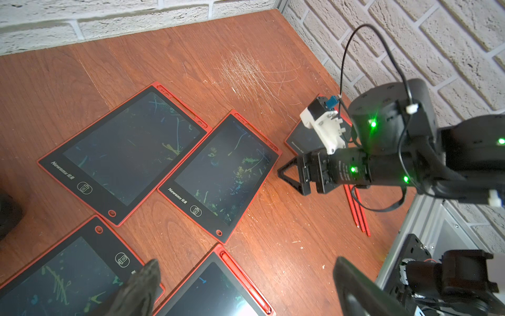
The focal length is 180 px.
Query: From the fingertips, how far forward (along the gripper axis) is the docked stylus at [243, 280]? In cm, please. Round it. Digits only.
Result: 11
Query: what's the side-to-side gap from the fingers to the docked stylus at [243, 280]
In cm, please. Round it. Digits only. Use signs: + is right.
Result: -1
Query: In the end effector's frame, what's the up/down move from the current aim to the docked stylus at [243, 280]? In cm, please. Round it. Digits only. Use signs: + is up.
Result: -20
